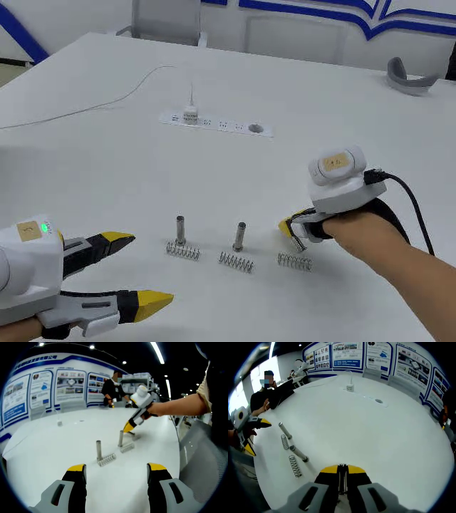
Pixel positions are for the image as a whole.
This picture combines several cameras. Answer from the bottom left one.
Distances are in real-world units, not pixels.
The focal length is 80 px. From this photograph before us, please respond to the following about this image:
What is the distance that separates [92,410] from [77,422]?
559 millimetres

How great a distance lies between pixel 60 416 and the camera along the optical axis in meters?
0.634

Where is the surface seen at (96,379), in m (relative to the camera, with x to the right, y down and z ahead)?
(-0.609, -1.686, 2.081)

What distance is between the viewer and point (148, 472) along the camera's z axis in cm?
8.5

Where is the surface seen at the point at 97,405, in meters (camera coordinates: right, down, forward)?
(-0.612, -0.808, 2.467)

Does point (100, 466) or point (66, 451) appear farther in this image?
point (66, 451)

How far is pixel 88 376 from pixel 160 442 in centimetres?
253.1

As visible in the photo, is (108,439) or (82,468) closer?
(82,468)

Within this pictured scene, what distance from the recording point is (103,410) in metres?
1.026

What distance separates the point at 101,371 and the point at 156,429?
2.696 metres

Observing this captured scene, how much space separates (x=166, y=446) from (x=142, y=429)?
197 mm

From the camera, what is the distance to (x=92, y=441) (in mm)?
278

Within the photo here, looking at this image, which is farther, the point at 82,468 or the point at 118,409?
the point at 118,409

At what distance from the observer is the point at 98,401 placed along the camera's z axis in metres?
2.440

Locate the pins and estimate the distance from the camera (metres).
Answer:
(99, 450), 0.179 metres

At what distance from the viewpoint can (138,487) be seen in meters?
0.118

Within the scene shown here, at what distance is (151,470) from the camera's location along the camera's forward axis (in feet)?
0.274

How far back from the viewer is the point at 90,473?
14.7 cm
